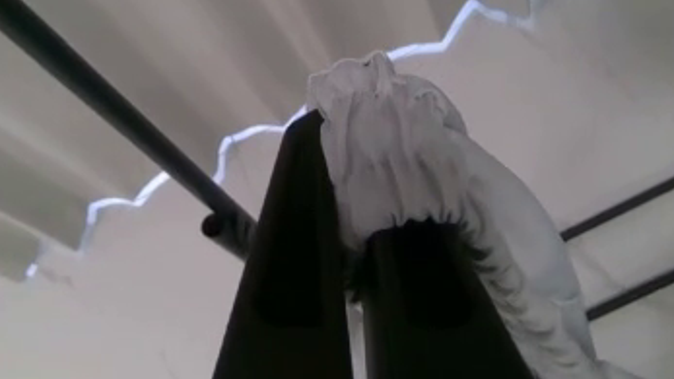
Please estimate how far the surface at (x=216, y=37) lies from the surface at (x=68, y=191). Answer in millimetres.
575 mm.
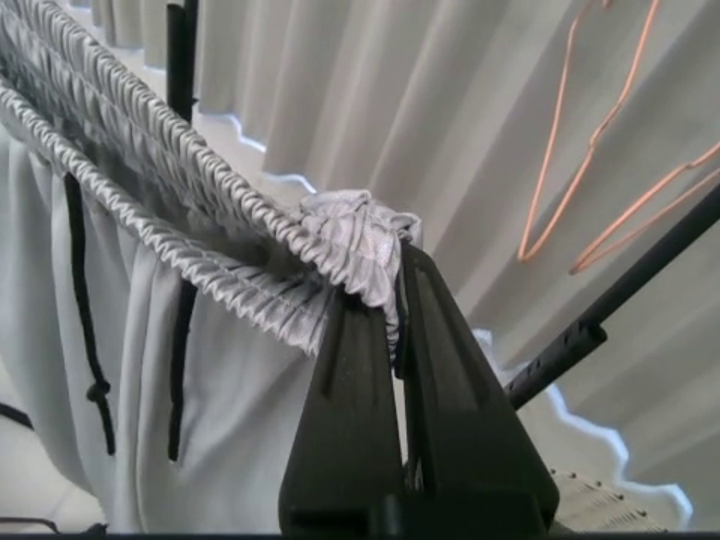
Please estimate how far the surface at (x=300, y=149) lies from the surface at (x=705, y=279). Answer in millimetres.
1171 mm.
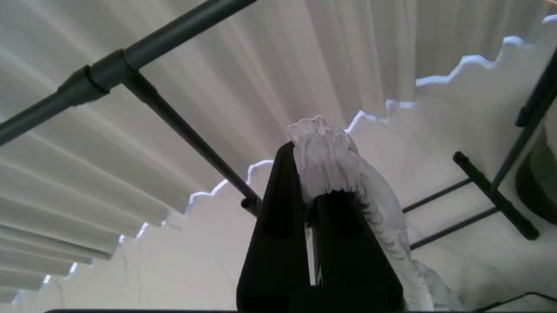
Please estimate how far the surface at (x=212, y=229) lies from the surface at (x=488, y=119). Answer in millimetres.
1434 mm.
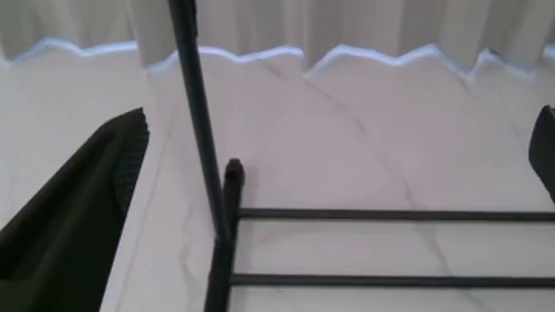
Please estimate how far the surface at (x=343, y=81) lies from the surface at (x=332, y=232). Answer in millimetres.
469 mm.
